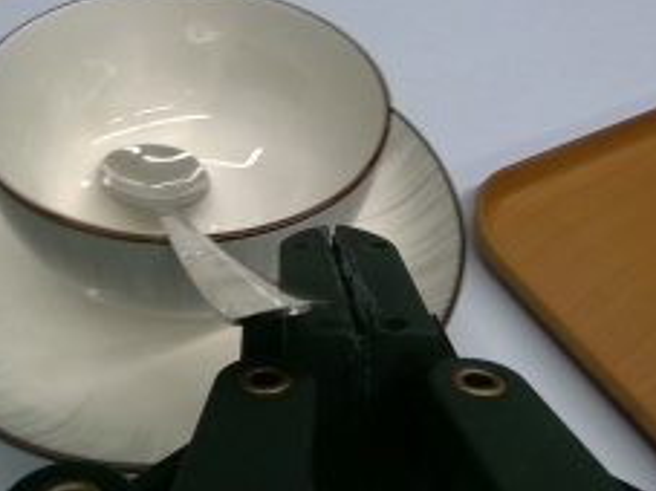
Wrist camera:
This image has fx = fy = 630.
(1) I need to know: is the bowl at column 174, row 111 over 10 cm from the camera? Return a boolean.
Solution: true
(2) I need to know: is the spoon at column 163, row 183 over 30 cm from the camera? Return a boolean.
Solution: false
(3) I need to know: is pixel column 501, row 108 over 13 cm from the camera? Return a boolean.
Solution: true
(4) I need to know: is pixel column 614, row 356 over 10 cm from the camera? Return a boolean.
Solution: true
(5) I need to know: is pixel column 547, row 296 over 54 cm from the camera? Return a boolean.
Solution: false
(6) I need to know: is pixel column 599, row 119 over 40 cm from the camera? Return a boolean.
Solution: false
